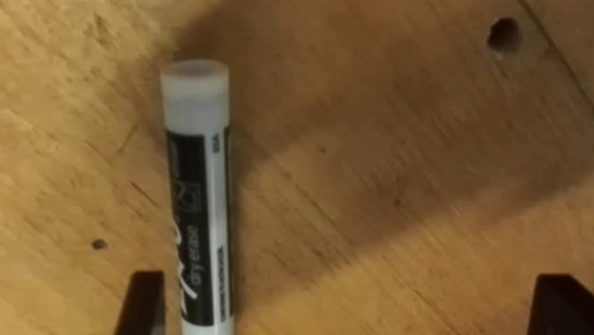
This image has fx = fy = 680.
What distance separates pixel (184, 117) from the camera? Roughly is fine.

approximately 18 centimeters

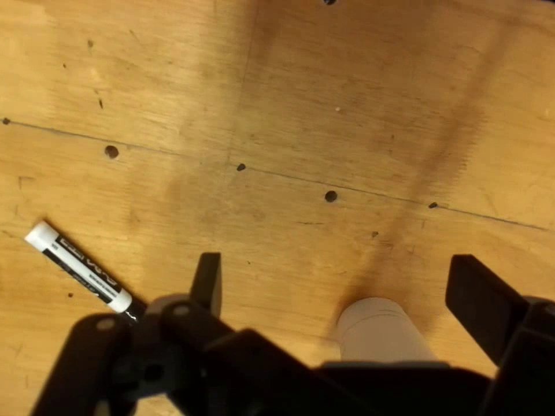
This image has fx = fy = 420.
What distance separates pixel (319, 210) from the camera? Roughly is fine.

approximately 32 centimeters

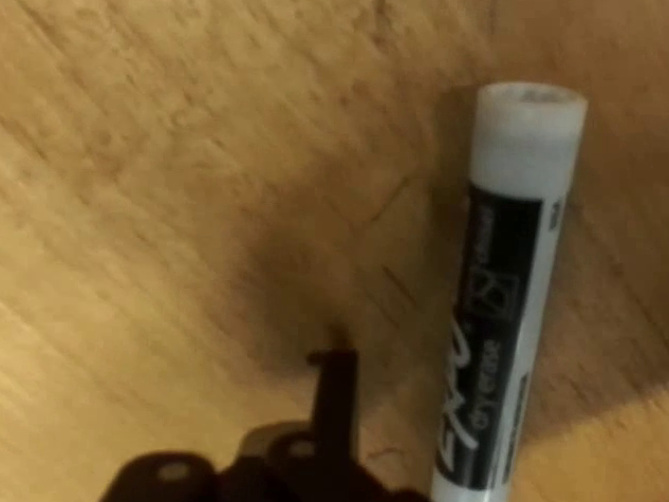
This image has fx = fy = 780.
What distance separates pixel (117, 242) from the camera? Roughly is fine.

approximately 15 centimeters

